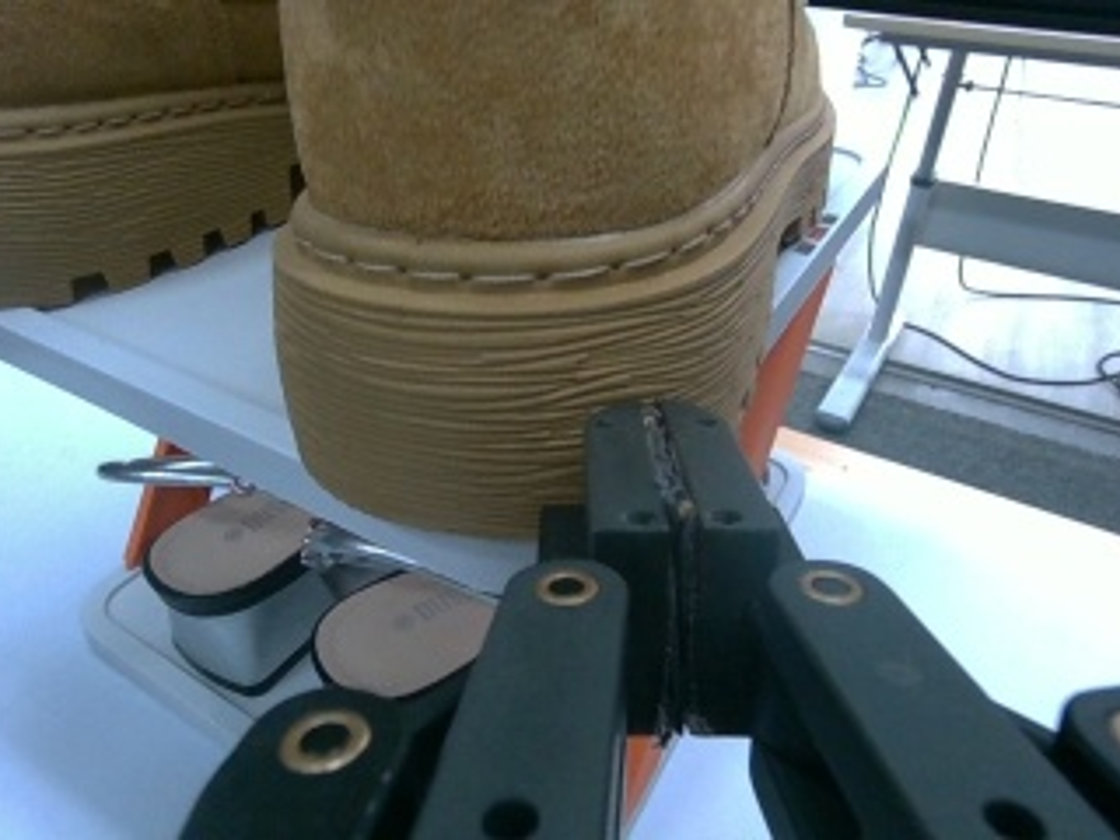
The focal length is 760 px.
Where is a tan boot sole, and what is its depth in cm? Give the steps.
Pixel: (15, 208)
Opposite edges: (67, 107), (72, 303)
Size in pixels = √((72 - 67)² + (303 - 107)²) = 196 px
Actual size ≈ 4.7 cm
Distance = focal length · actual size / size in pixels = 760 · 4.7 / 196 = 18.2 cm
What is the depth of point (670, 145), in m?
0.113
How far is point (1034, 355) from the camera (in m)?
1.713
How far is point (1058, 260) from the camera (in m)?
1.482
